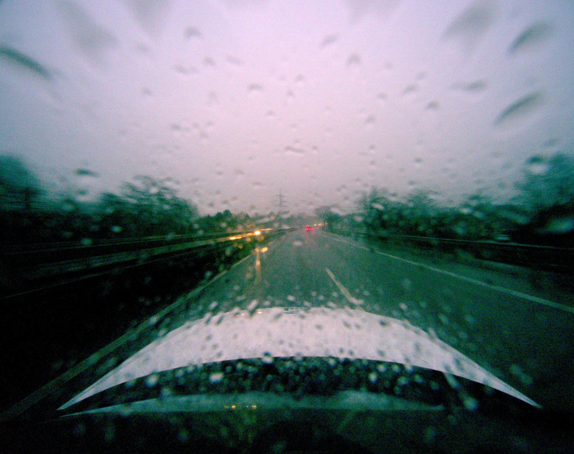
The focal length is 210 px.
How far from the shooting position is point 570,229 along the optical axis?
34.4 ft

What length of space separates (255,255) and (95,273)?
26.6 feet

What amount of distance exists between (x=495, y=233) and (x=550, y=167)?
183 feet

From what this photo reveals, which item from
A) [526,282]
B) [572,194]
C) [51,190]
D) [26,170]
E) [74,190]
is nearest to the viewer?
[526,282]

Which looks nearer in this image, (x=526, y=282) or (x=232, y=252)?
(x=526, y=282)

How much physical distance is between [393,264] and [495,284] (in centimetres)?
330

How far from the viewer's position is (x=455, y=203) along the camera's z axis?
820 inches

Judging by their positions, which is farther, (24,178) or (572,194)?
(24,178)

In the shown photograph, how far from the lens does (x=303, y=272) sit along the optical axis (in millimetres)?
7213

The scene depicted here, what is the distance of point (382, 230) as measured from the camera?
31.1m

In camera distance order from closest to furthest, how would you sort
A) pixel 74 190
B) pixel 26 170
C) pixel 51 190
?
pixel 26 170 → pixel 51 190 → pixel 74 190

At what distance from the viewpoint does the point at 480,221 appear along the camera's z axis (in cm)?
5415

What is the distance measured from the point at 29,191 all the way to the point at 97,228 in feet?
22.5

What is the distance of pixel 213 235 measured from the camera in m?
10.1

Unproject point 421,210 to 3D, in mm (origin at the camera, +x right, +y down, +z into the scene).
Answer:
(16264, -1917, 26747)

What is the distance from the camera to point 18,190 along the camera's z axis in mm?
16222

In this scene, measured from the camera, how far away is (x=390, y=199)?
29532mm

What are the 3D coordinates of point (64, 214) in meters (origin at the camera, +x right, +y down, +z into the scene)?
(-20.78, -1.05, 19.75)

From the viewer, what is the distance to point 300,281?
6.23m

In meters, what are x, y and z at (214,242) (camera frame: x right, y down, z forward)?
(-3.73, 0.80, 10.41)

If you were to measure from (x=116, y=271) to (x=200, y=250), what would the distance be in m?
4.37

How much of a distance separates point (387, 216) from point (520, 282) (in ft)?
85.6

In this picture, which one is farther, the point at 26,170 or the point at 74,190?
the point at 74,190
